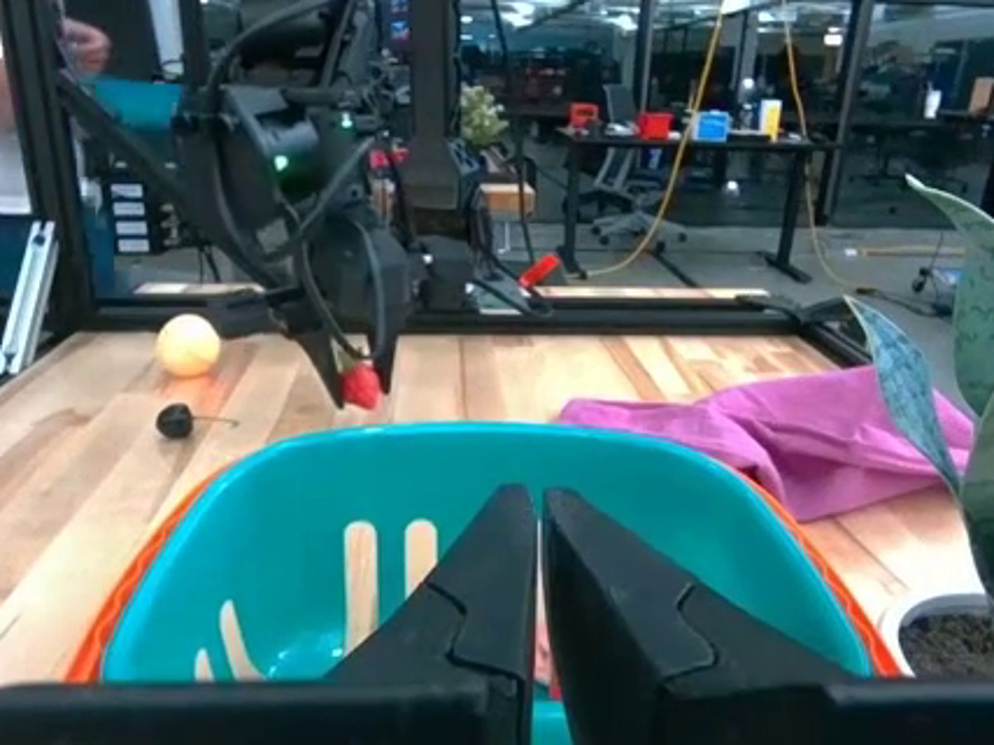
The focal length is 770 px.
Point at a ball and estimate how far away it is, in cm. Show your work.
Position in the image: (189, 345)
Edge pixels: (157, 345), (219, 345)
Size in pixels = 219 - 157 = 62 px
Physical size: about 5.0 cm
Depth = focal length * physical size / size in pixels = 770 * 5.0 / 62 = 62.1 cm
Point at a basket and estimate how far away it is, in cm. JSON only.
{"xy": [224, 611], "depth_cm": 29.2}
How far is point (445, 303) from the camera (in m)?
0.759
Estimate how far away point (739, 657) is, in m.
0.062
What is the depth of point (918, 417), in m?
0.223
